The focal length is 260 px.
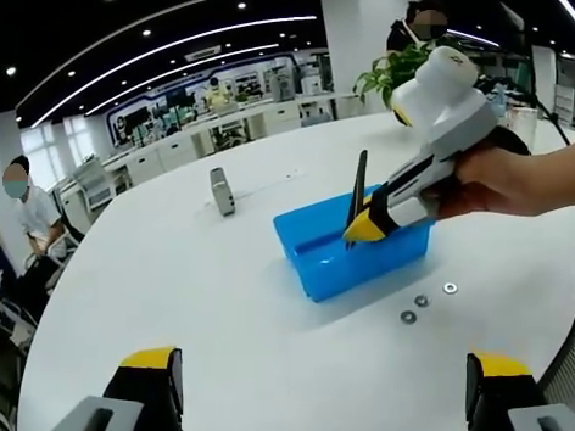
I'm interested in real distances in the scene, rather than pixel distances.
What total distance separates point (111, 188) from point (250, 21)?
349.1 cm

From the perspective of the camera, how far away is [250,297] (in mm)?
293

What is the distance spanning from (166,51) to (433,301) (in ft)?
17.663

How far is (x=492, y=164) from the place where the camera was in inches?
5.47

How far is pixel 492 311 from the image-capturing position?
18.2 cm

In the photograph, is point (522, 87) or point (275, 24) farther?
point (275, 24)

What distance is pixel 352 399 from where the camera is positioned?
16.0 centimetres

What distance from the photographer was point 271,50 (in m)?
4.421

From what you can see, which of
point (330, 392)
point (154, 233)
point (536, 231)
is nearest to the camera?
point (330, 392)

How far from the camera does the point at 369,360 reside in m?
0.188

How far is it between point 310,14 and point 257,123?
2687 millimetres

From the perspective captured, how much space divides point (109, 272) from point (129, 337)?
0.223 metres

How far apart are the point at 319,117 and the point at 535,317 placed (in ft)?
12.539

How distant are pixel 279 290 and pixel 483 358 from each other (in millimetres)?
244

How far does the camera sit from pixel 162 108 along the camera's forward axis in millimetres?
4234

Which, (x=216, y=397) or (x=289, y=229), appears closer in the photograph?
(x=216, y=397)

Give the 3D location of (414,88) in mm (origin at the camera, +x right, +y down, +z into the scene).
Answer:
(88, -94, 151)

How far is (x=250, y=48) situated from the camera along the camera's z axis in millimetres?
4291

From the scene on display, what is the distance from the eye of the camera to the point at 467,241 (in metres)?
0.278

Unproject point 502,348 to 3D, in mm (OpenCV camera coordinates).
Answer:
(188, 120, 144)

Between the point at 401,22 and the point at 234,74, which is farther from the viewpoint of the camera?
the point at 234,74

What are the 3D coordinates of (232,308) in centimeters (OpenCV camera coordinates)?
(-6.8, 10.8, 28.4)

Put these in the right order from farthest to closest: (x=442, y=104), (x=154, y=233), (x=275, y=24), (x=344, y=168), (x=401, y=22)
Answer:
(x=275, y=24) → (x=401, y=22) → (x=344, y=168) → (x=154, y=233) → (x=442, y=104)
